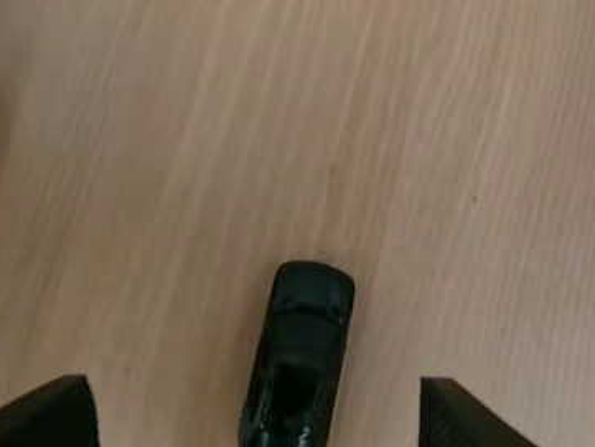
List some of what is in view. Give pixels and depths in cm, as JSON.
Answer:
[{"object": "car", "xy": [297, 368], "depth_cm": 19.6}]

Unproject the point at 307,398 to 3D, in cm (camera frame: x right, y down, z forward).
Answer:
(0.3, 5.3, 19.4)

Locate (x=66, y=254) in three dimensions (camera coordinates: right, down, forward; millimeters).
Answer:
(-79, 11, 223)

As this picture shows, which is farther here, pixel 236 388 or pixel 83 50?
pixel 83 50

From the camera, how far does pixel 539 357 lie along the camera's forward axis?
22.0 cm

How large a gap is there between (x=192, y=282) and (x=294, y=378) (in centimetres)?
5.2

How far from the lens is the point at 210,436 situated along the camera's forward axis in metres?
0.213

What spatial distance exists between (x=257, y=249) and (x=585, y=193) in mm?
123

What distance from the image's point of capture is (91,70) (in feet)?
0.775

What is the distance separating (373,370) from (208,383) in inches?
2.20

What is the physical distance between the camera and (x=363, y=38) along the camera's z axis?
0.792 feet

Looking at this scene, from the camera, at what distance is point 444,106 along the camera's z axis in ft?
0.778

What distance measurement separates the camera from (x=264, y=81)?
0.237m

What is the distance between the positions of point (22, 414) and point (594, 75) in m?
0.229

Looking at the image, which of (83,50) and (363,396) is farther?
(83,50)

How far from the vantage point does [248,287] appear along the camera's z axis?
0.222 m

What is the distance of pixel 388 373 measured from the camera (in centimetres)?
21.8
